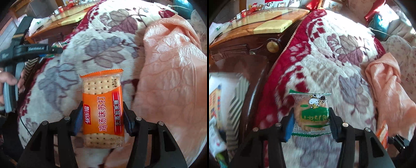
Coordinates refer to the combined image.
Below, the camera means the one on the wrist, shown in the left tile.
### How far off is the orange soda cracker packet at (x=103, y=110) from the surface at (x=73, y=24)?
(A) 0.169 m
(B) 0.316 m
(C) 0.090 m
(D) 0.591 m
D

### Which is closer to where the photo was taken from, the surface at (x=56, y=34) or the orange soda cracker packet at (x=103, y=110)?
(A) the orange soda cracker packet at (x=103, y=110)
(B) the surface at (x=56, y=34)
A

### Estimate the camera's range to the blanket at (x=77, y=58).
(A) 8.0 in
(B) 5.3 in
A

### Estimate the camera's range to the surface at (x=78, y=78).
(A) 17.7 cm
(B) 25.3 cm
A

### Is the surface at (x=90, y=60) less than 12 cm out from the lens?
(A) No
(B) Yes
A

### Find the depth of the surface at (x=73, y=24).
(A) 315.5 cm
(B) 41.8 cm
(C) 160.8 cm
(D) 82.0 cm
B

